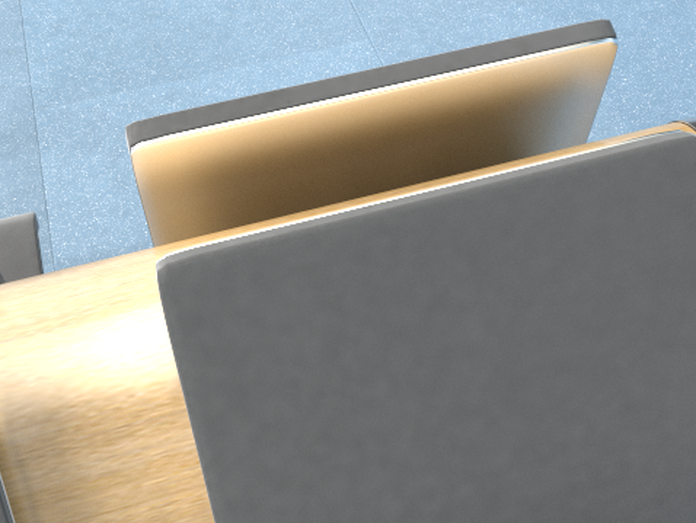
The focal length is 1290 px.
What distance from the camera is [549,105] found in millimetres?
1337

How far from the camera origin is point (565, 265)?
1131mm

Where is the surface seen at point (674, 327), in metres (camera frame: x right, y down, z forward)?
(0.30, 0.06, 1.17)

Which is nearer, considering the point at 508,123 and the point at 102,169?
the point at 508,123

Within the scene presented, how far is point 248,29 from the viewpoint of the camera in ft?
9.59

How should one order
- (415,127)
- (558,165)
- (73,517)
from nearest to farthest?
(558,165)
(73,517)
(415,127)

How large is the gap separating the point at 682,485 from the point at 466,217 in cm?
37

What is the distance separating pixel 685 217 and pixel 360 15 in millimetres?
1885

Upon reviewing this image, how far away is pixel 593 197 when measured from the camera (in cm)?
112

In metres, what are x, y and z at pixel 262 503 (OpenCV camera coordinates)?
(-0.07, 0.21, 1.15)

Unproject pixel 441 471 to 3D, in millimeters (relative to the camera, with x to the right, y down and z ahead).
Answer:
(85, 188, 1173)

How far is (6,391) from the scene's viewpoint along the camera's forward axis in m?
1.15

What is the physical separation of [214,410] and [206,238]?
0.21m

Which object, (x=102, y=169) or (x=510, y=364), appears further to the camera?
(x=102, y=169)

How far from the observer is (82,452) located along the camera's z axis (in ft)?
3.84

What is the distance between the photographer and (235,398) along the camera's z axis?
1.11 metres

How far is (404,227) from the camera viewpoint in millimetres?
1090

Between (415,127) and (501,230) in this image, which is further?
(415,127)

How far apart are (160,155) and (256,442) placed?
0.94 ft

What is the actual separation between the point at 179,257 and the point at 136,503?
0.26 meters

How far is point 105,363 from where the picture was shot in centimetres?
116

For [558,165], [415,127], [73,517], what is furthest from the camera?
[415,127]

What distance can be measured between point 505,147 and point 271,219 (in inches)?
11.2
